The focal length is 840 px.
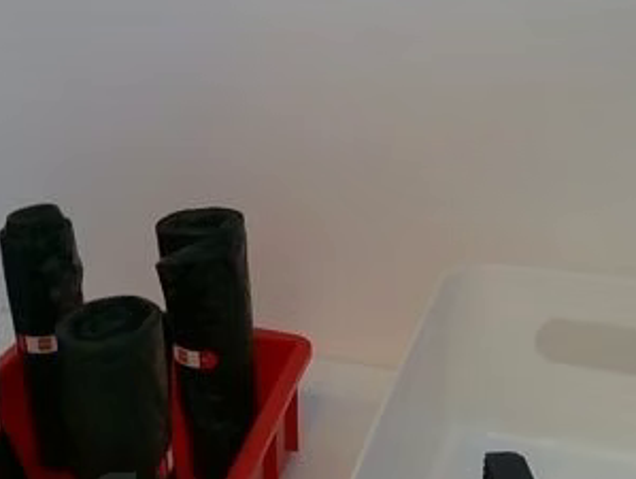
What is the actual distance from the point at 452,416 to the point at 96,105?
12.86 inches

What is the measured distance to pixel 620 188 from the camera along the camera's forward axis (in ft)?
1.73

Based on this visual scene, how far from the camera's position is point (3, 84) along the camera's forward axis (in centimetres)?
61.1

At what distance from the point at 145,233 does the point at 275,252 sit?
0.10 metres

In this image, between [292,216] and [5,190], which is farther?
[5,190]

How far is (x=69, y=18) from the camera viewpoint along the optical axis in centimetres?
57.8

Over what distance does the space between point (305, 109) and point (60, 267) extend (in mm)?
199

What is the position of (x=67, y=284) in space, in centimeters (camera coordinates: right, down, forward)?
(-13.8, 2.4, 45.5)

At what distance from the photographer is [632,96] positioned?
0.51 metres

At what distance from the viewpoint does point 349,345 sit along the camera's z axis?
0.62 metres

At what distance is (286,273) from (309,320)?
0.134 feet

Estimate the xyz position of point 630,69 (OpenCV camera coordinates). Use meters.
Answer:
(0.185, -0.101, 0.499)

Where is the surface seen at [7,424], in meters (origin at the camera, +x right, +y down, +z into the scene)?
(-0.181, 0.108, 0.484)

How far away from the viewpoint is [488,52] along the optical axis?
51.6 cm

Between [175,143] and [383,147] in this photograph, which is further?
[175,143]

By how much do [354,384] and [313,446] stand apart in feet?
0.26

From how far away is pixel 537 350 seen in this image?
1.668ft

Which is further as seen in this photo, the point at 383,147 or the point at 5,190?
the point at 5,190

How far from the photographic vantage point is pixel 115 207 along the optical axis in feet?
2.06

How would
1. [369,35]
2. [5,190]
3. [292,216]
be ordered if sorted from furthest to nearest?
[5,190] > [292,216] > [369,35]

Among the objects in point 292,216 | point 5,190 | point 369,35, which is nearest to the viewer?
point 369,35

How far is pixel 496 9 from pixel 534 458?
271mm

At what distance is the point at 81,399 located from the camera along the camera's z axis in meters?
0.34
